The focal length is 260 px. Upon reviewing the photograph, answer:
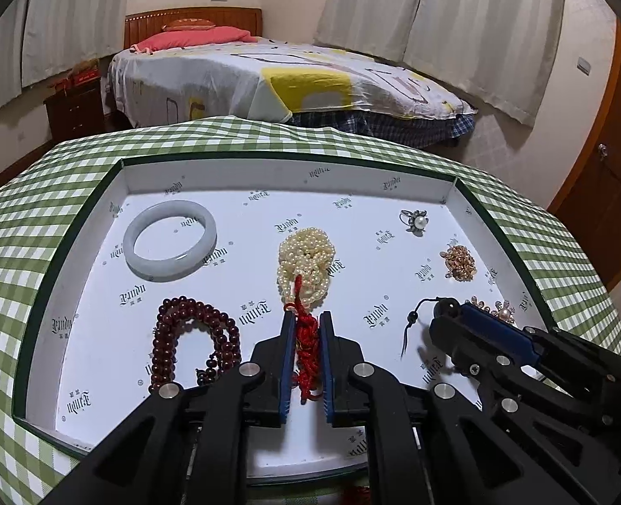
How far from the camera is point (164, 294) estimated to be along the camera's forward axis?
136 millimetres

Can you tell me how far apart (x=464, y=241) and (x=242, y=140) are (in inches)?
10.13

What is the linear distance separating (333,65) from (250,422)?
2.592 feet

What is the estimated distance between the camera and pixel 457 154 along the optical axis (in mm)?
1398

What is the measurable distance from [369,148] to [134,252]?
0.354 metres

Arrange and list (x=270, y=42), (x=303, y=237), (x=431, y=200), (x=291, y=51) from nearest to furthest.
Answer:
(x=303, y=237), (x=431, y=200), (x=291, y=51), (x=270, y=42)

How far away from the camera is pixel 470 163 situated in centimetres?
136.5

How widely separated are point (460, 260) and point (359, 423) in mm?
171

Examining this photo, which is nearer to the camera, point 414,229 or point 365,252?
point 365,252

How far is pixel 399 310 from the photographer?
0.512 feet

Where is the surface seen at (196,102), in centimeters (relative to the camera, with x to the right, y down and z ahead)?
(-25.9, -34.3, 48.3)

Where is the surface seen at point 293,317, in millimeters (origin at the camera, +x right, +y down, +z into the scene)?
(-8, 29, 116)

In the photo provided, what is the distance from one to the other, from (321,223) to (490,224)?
0.157 m

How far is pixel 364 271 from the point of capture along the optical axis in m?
0.174

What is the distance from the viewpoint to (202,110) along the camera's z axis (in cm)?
48.0

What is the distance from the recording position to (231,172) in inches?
7.97

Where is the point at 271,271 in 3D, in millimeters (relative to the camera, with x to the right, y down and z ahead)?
(-24, 12, 161)

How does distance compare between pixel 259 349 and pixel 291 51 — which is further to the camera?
pixel 291 51

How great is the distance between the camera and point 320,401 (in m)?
0.112

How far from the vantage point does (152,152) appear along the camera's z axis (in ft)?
0.786

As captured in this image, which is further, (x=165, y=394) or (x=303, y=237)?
(x=303, y=237)

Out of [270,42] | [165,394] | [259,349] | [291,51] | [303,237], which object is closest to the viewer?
[165,394]

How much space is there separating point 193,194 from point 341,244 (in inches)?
5.06
